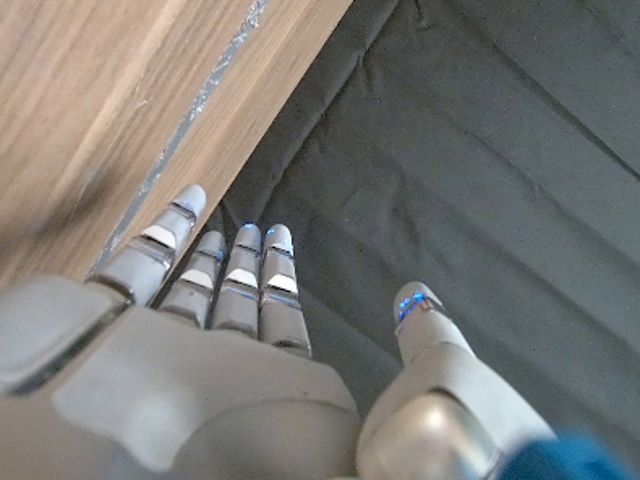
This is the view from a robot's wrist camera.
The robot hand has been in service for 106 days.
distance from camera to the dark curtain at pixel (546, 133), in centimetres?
50.6 centimetres.
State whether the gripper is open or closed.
The gripper is open.
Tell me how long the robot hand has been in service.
The robot hand has been in service for 106 days.
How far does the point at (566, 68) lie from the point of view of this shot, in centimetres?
49.9 centimetres.
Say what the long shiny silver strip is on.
The shiny silver strip is on a wooden surface.
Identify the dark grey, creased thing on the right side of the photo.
A dark grey fabric sheet
